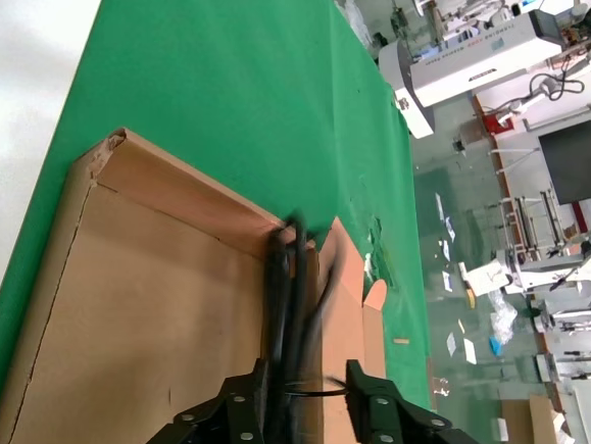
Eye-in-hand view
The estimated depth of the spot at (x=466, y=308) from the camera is 11.6 feet.
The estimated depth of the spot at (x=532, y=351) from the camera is 17.2 feet.
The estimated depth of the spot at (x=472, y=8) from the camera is 16.8 feet.
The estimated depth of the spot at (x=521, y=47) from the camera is 8.3 feet.
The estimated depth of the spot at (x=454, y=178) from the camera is 14.2 feet.
